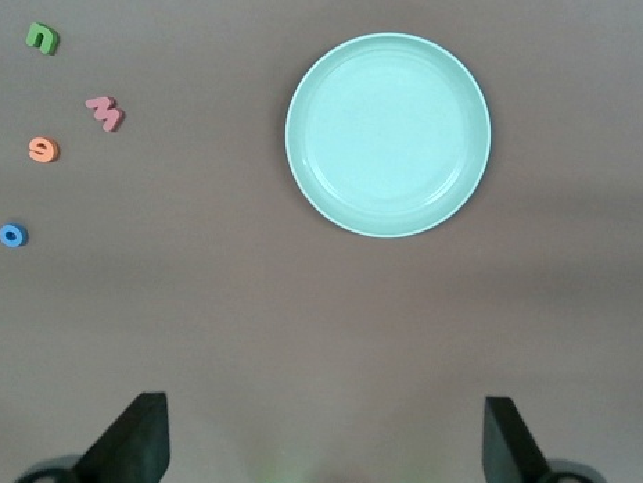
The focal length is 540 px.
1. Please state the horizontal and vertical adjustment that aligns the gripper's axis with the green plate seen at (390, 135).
Shift 0.038 metres right and 0.093 metres up.
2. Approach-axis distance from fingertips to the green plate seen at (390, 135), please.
0.387 metres from the fingertips.
